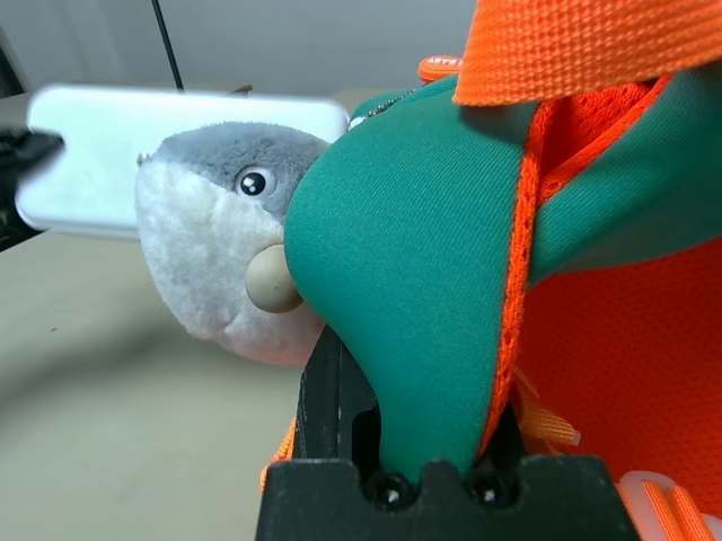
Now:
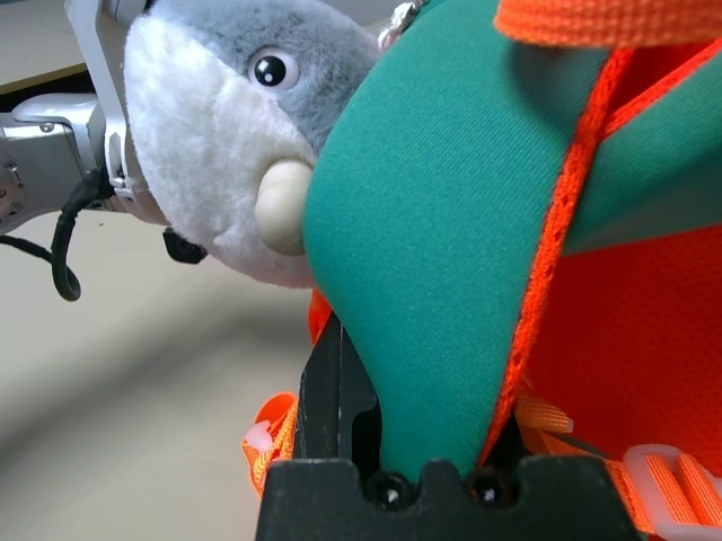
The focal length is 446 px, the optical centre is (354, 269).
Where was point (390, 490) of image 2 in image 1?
on the gripper
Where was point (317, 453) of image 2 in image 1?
on the gripper
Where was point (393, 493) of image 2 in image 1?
on the gripper
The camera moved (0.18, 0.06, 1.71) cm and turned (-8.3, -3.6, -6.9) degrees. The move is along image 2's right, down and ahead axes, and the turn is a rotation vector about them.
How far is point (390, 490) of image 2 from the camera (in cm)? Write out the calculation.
Match in image 1: it moves with the camera, so can't triangulate
Depth: about 6.5 cm
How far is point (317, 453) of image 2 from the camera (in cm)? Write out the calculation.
Match in image 1: it moves with the camera, so can't triangulate
Depth: about 7.2 cm
